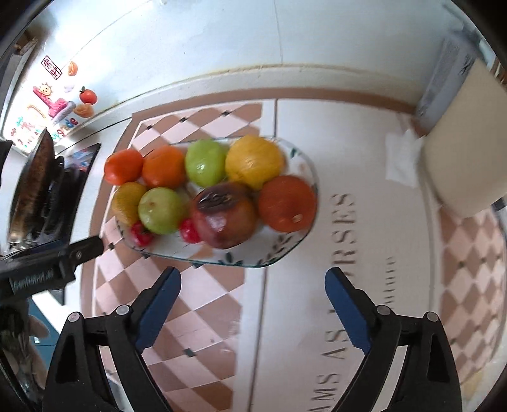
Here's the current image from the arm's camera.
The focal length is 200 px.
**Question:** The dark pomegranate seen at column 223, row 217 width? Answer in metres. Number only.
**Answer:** 0.059

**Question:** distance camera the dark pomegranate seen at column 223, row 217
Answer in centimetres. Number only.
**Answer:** 16.5

